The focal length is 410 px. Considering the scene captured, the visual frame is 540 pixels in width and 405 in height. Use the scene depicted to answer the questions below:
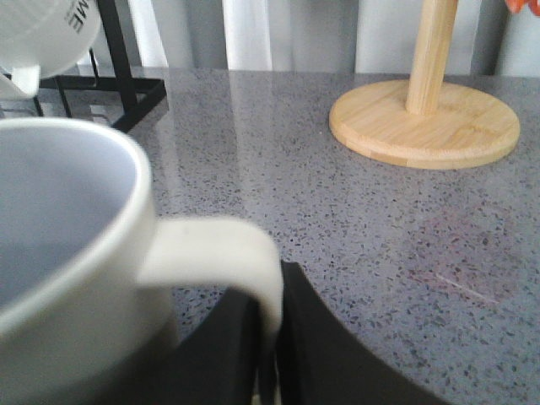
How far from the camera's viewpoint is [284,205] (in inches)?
9.50

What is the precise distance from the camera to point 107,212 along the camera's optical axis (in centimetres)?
10.7

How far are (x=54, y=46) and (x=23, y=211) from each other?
19.9 cm

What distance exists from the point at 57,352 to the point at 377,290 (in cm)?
14.4

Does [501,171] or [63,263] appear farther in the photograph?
[501,171]

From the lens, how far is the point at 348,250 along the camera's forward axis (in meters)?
0.21

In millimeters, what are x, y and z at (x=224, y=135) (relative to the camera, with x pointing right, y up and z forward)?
(-33, 44, 322)

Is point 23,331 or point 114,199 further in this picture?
point 114,199

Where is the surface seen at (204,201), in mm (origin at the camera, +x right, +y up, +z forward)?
(-38, -5, 250)

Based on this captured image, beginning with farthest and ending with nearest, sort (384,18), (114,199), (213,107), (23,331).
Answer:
1. (384,18)
2. (213,107)
3. (114,199)
4. (23,331)

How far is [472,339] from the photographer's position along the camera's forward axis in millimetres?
163

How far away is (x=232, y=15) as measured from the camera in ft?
1.39

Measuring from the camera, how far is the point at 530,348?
0.521 feet

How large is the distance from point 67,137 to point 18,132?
0.01 metres

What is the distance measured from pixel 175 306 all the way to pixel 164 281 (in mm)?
111

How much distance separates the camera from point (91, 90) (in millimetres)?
396

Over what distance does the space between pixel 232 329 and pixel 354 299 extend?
0.375ft

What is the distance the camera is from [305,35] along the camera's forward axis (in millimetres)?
439

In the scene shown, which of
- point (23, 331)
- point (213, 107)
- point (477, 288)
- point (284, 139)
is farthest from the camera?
point (213, 107)

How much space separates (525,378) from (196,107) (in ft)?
1.00

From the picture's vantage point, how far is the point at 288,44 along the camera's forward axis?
43.8cm

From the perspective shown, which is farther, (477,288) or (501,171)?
(501,171)

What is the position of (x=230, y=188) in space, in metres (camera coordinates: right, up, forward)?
(-0.023, 0.003, 0.260)
